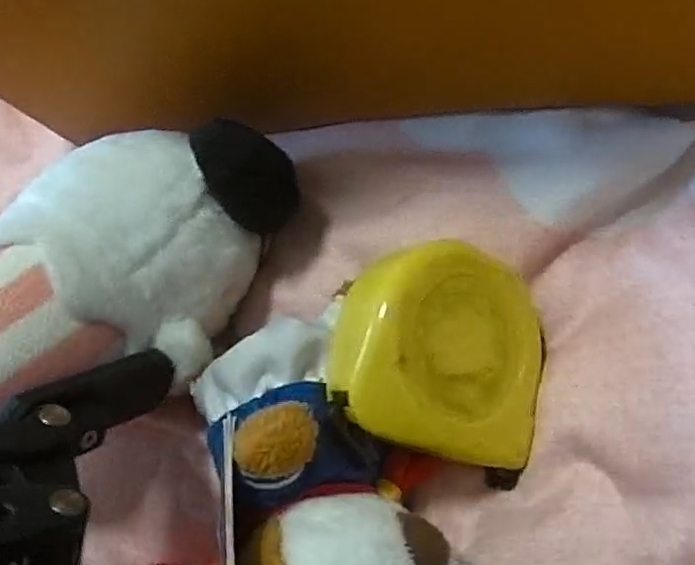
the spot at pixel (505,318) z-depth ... 16.5 cm
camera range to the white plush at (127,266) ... 17.8 cm
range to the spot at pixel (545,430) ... 16.3 cm
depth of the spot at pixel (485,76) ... 19.0 cm
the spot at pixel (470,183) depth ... 19.6 cm
